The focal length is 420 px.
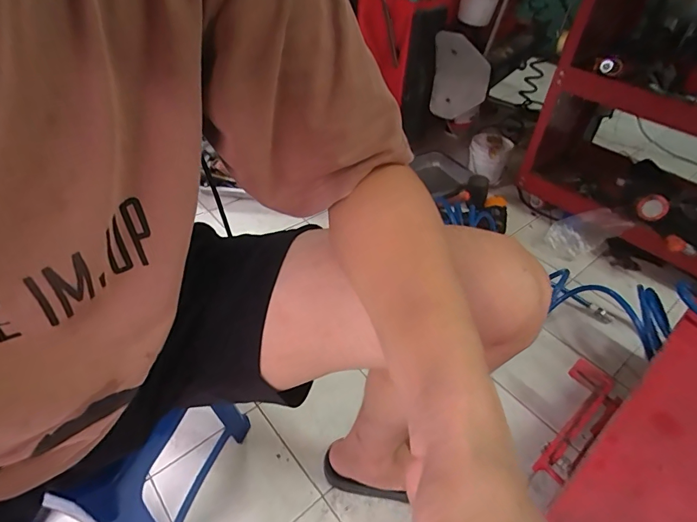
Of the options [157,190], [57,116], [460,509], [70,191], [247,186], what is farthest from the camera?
[247,186]

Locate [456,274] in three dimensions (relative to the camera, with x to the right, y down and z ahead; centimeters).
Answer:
(6.9, 0.9, 27.1)

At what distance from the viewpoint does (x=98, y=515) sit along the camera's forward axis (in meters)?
0.464

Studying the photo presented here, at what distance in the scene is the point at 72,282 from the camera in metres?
0.254

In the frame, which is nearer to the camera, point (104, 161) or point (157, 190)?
point (104, 161)

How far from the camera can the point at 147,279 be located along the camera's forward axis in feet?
1.005

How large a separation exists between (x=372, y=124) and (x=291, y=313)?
0.176 meters

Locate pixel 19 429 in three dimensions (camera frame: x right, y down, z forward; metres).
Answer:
(-0.205, 0.105, 0.262)

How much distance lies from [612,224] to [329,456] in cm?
90.3

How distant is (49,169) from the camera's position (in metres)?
0.216

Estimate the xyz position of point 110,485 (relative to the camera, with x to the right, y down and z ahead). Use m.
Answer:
(-0.264, 0.250, 0.470)

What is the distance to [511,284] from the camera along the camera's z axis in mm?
315

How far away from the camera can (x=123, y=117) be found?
23.3 centimetres

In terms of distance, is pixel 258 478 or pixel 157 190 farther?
pixel 258 478

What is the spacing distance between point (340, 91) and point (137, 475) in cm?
49.0

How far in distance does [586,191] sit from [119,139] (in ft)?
4.089

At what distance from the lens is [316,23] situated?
25.3 cm

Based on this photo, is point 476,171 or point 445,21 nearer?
point 445,21

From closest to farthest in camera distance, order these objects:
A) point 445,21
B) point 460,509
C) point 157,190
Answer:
1. point 460,509
2. point 157,190
3. point 445,21

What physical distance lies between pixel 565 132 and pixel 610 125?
227 millimetres

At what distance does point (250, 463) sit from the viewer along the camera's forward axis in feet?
2.356

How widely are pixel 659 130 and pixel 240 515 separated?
1.762m

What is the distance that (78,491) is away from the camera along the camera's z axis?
0.450 m
